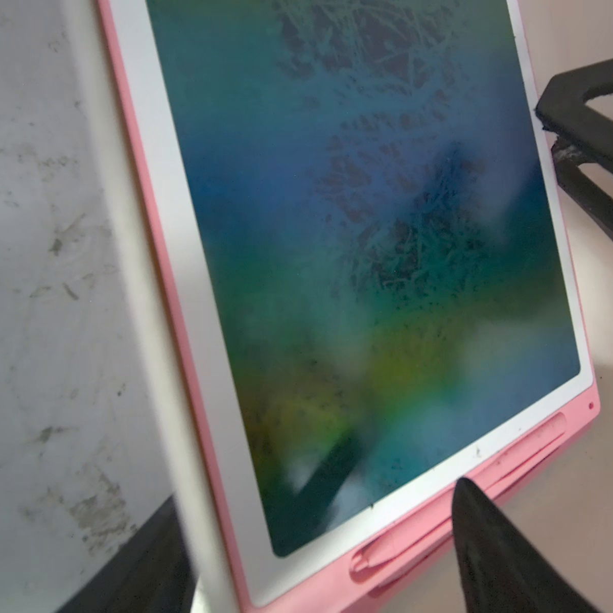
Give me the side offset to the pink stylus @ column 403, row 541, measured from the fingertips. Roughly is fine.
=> right 2cm
